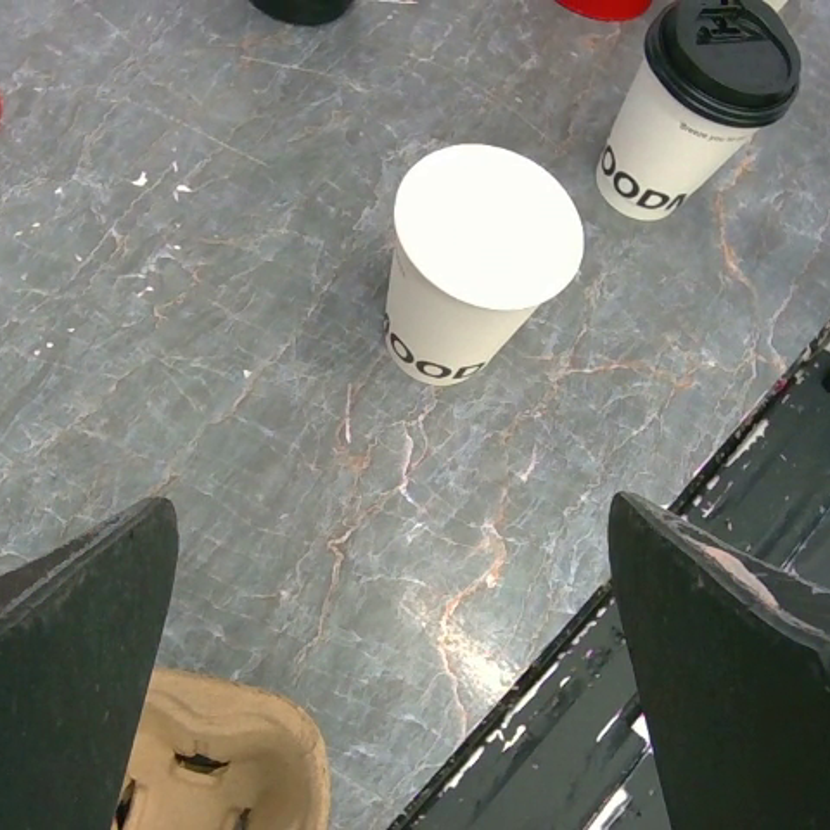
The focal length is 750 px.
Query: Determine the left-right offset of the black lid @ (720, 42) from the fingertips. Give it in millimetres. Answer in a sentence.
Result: The off-center distance of the black lid @ (720, 42) from the gripper centerline is 179 millimeters right.
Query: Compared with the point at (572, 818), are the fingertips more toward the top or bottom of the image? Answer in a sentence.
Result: The fingertips are closer to the top edge than the point at (572, 818).
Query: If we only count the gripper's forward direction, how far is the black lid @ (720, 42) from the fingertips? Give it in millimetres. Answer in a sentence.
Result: The approach-axis offset between the TCP and the black lid @ (720, 42) is 333 millimeters.
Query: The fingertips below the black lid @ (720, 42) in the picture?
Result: Yes.
